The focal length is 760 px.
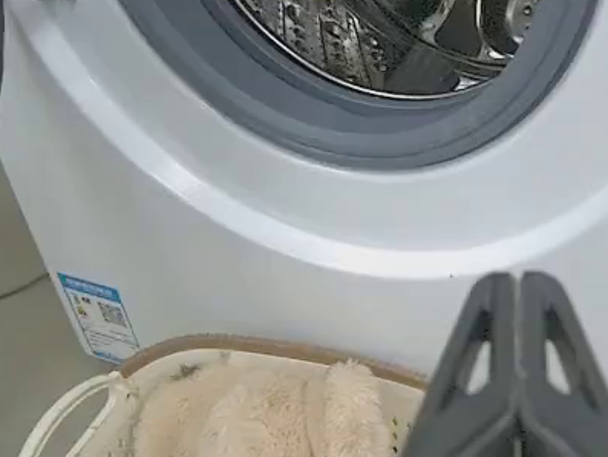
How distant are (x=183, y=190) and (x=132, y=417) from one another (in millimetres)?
183

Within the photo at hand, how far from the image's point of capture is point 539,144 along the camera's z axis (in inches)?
17.60

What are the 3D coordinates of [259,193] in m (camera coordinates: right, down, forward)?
(-0.031, -0.025, 0.593)

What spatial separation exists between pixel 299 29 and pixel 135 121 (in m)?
0.255

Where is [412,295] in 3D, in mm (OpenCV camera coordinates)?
(77, 49, 547)

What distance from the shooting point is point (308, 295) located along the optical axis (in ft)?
1.981

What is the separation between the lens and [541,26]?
15.80 inches

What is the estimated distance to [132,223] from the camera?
665 millimetres

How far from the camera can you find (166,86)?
583 mm

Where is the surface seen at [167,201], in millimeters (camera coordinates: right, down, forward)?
(-101, -20, 627)

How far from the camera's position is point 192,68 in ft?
1.832

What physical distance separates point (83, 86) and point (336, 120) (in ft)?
0.651

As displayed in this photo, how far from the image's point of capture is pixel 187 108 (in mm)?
585

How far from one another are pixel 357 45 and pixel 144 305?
1.170ft

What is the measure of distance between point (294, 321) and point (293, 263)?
0.063 m

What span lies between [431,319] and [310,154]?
14.7cm

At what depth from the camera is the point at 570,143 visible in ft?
1.430

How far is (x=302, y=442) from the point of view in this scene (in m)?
0.551
